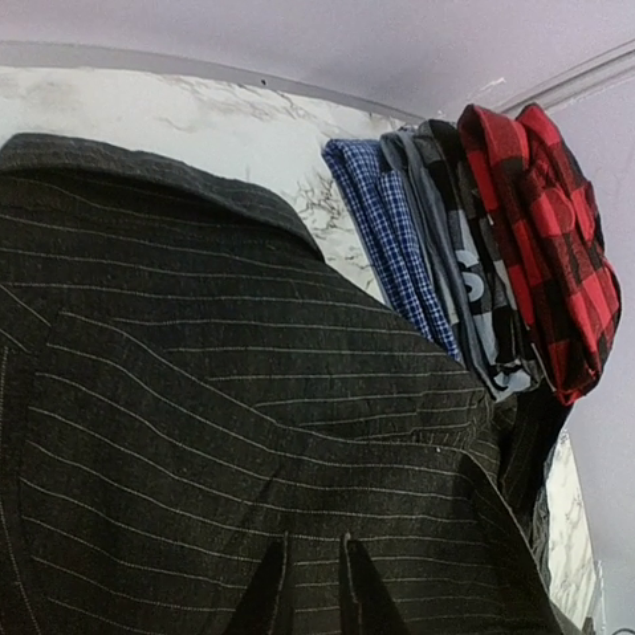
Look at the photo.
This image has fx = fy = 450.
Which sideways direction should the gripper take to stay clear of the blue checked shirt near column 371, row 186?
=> left
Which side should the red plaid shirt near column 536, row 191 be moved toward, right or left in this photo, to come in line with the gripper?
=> left
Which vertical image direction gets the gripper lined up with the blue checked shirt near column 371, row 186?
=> up
